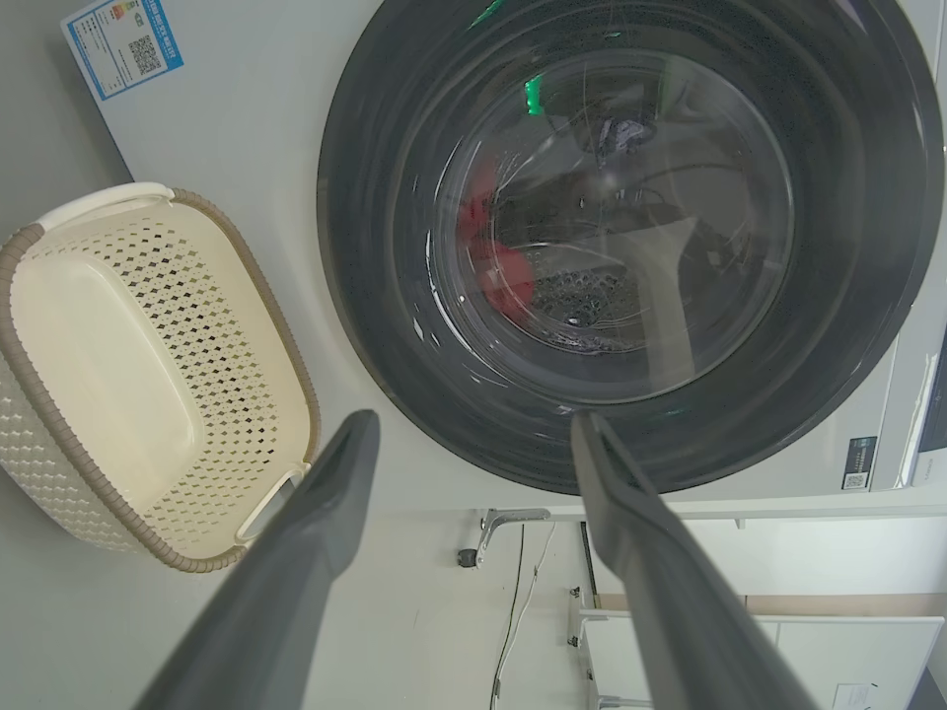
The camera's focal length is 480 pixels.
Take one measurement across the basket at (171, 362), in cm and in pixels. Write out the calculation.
Real size ≈ 23.1 cm
Edge pixels: (15, 479), (269, 290)
Apparent size = √((269 − 15)² + (479 − 290)²) = 317 px
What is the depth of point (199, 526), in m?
0.437
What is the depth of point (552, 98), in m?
0.380
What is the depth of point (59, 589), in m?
0.387
